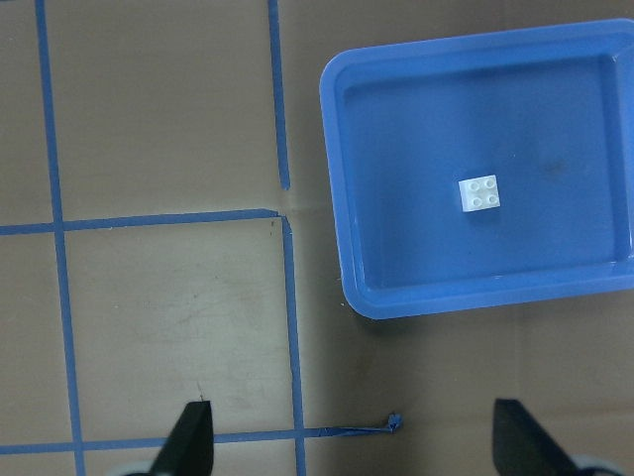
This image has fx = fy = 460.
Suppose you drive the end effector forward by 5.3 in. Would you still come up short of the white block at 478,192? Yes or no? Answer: yes
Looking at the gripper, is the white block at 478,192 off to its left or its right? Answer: right
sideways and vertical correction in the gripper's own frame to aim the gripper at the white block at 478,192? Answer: 5.8 in right; 2.8 in up
